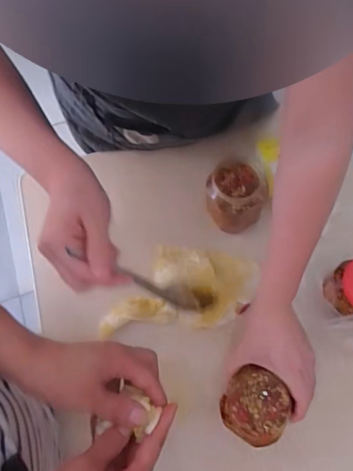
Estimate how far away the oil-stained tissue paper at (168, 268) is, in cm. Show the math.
Edge pixels: (105, 314), (249, 298)
Real size ≈ 21.4 cm
Size in the image = √((249 - 105)² + (314 - 298)²) = 145 px
Focal length ≈ 410 px
Distance = focal length · real size / size in the image = 410 · 21.4 / 145 = 60.5 cm
